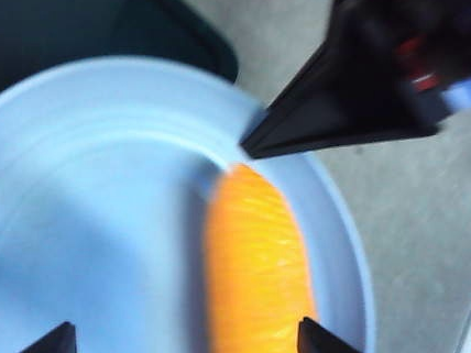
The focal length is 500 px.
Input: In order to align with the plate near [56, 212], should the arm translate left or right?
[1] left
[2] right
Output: [1]
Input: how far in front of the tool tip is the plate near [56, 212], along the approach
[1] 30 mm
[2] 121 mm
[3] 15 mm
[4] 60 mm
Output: [2]
